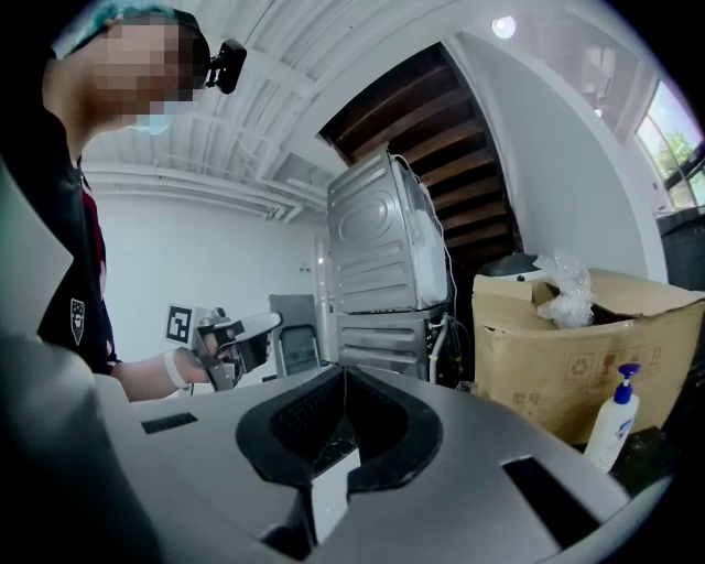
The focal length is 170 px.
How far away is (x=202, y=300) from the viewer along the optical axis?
57.10 inches

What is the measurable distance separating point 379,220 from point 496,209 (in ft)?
5.127

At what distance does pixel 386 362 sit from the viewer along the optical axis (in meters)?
0.692

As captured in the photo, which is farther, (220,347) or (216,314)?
(216,314)

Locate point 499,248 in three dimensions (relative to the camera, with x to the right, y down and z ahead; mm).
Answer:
(1839, -411, 1671)

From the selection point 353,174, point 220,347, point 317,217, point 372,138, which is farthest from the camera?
point 317,217

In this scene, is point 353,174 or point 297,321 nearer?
point 353,174

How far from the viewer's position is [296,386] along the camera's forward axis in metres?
0.075

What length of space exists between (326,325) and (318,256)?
43.35 inches

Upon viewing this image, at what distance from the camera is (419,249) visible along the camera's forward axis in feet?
2.207

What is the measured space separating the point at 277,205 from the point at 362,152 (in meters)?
1.268

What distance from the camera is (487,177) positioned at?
1187 mm

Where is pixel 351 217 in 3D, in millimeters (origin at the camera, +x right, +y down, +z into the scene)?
(-5, -342, 861)

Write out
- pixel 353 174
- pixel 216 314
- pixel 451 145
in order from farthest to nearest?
pixel 451 145 → pixel 353 174 → pixel 216 314

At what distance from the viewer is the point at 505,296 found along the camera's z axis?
52.3 cm

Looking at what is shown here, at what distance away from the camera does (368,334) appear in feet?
2.516

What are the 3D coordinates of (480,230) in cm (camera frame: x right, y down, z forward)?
(153.0, -60.3, 166.1)

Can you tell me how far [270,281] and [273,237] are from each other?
2.101 feet

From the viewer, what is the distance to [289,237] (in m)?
2.368

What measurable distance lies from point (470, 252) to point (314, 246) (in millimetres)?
2324

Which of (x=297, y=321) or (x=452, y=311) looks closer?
(x=452, y=311)

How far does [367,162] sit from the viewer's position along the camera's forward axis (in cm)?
79.2

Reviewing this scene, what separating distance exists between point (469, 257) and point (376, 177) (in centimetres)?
187.0
